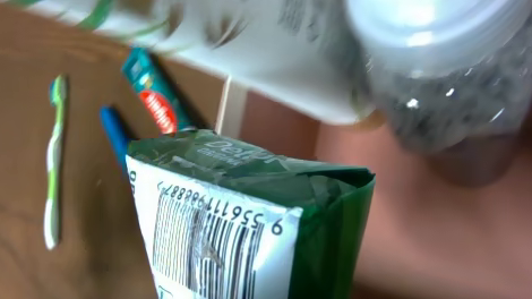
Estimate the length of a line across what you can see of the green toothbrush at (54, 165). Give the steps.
Real size ≈ 19.0 cm
Edge pixels: (49, 249), (60, 75)
Size in pixels = sqrt((60 - 49)^2 + (249 - 75)^2) = 174 px
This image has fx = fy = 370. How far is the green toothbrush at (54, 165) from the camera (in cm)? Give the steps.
Distance from the camera = focal length * real size / size in pixels = 370 * 19.0 / 174 = 40.4 cm
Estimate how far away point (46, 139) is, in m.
0.414
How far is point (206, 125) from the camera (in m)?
0.284
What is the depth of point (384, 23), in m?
0.088
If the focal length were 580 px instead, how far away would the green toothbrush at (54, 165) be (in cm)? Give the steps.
Distance from the camera = focal length * real size / size in pixels = 580 * 19.0 / 174 = 63.3 cm
